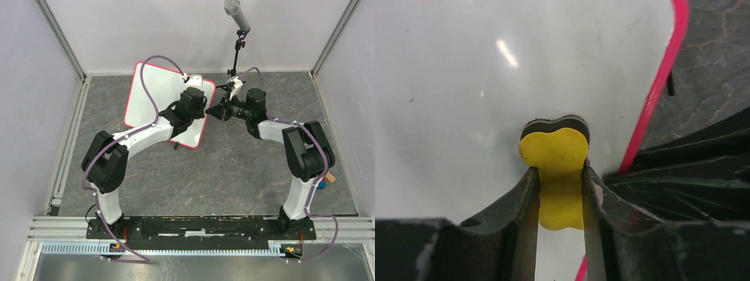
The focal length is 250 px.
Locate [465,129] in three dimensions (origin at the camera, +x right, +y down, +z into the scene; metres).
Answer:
(-0.055, -0.006, 0.144)

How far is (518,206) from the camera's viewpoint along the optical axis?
88mm

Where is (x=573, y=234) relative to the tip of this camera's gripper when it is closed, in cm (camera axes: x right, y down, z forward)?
(0.8, 4.9, 3.2)

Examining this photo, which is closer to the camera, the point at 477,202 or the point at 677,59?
the point at 477,202

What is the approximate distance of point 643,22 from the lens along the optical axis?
115 mm

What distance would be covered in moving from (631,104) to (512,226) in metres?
0.10

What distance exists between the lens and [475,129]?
0.14 meters

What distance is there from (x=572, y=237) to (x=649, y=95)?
0.11 metres

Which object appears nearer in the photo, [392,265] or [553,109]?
[392,265]

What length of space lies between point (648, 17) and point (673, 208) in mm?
100

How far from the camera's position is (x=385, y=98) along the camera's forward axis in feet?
0.45

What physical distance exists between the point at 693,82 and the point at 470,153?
0.30 m

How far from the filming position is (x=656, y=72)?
0.13 meters

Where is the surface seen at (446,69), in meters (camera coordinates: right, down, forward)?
(-0.059, -0.036, 0.128)

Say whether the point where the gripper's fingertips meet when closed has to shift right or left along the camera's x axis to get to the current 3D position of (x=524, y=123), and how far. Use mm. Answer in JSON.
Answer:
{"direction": "left", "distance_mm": 20}

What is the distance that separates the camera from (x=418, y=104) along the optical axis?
0.14 metres

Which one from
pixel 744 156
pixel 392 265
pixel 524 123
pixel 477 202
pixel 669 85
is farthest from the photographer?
pixel 669 85

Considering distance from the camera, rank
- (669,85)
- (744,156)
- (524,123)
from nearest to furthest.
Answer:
(744,156) < (524,123) < (669,85)

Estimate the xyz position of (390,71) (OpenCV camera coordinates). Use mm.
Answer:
(-87, -35, 128)

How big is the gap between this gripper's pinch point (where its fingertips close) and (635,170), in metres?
0.05

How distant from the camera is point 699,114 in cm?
32.2

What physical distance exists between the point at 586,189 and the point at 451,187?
99 millimetres

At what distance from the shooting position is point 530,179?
0.12 meters

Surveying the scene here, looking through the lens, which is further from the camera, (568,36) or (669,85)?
(669,85)

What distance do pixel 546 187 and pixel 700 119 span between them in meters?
0.26

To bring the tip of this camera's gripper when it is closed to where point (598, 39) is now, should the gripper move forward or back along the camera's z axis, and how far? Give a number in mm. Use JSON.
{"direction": "back", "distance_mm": 30}

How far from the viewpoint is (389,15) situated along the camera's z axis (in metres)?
0.12
